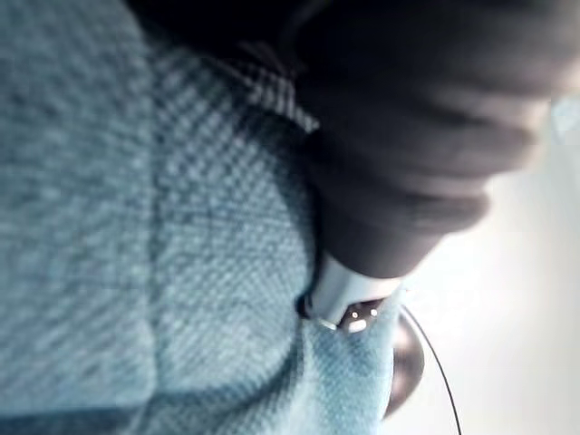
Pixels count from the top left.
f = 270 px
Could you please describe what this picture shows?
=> A blurry close-up shows blue-grey woven fabric beside a dark, ridged object with a silvery end, with a bright white area and a thin dark line on the right.
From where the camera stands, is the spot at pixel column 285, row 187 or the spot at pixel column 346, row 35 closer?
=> spot at pixel column 346, row 35
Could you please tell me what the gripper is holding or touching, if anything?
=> Unclear; no gripper is clearly visible
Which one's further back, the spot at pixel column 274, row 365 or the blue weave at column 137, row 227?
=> spot at pixel column 274, row 365
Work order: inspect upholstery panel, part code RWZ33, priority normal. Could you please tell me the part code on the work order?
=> RWZ33
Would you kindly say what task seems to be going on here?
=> The task isn't clear from this blurry close-up.
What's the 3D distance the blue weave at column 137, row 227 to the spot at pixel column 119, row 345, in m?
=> 0.036
